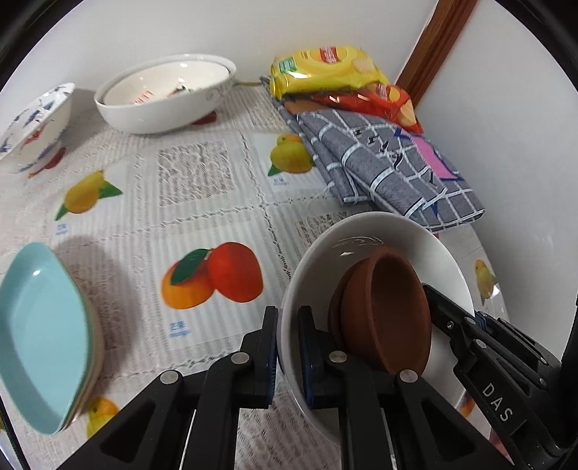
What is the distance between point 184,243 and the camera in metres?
0.181

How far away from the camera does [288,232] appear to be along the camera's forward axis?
21.1 cm

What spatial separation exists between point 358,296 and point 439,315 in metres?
0.068

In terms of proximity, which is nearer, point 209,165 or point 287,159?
point 209,165

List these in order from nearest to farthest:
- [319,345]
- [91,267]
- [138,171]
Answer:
[319,345], [91,267], [138,171]

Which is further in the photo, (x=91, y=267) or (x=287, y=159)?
(x=287, y=159)

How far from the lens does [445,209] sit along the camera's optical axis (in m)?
0.268

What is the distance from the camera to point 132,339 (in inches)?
5.15

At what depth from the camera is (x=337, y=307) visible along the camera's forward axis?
0.101m

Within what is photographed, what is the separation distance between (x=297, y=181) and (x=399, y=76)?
1.594ft

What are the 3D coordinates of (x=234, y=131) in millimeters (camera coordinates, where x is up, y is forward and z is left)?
(133, 268, 68)

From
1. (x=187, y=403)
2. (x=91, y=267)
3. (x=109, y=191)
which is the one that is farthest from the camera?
(x=109, y=191)

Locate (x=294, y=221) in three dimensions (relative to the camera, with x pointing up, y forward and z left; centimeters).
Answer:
(1.3, 21.9, -0.5)

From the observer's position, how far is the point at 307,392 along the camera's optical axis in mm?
63

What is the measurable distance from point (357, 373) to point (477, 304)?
0.296 m

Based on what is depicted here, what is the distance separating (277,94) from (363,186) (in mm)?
215

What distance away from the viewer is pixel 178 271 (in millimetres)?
168

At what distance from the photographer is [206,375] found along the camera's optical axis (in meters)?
0.065

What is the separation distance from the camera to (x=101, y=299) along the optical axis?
0.136 metres

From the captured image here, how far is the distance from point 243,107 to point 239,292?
0.274 metres

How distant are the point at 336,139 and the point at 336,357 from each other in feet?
0.697

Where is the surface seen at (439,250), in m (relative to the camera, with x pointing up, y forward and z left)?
(-0.007, 0.119, -0.092)
